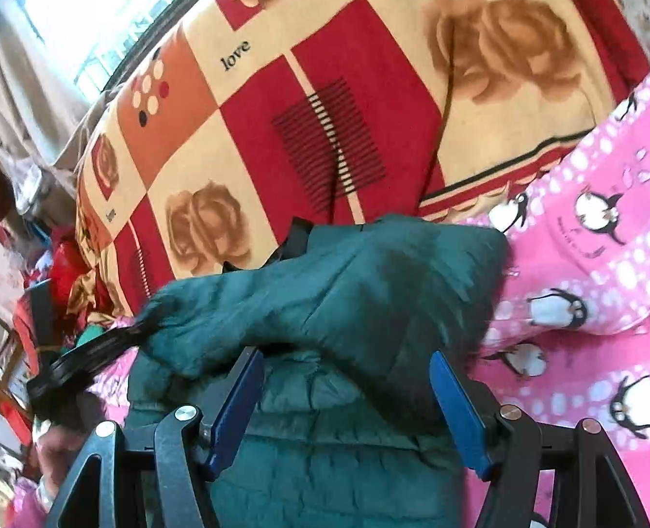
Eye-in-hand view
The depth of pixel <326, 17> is 11.2 in.
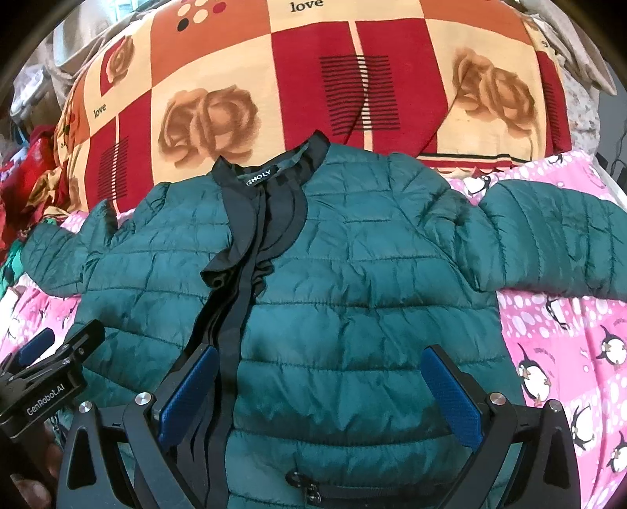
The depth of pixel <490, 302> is 6.4 in.
